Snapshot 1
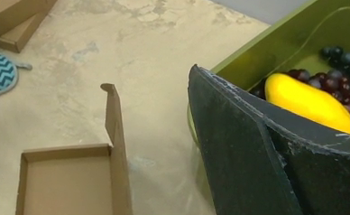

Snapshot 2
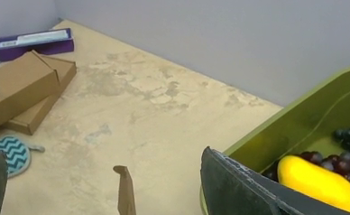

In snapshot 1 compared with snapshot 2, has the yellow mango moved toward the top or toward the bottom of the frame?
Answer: toward the top
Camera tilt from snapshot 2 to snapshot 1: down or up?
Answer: down
